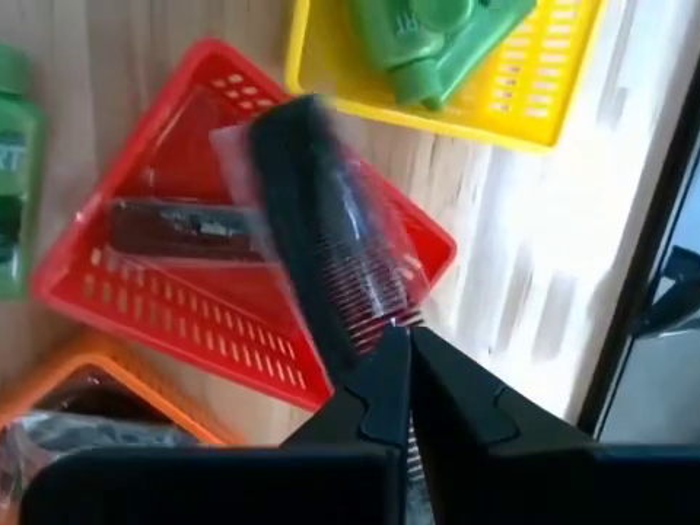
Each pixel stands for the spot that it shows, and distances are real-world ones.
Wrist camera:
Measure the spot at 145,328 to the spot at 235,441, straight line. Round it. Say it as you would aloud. eleven centimetres
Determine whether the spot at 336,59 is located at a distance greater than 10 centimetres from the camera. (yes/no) yes
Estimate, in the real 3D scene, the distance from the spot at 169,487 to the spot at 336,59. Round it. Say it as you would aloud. twenty centimetres
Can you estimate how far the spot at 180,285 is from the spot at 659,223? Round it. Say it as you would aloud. thirty-nine centimetres
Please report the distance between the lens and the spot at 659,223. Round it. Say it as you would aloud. forty centimetres
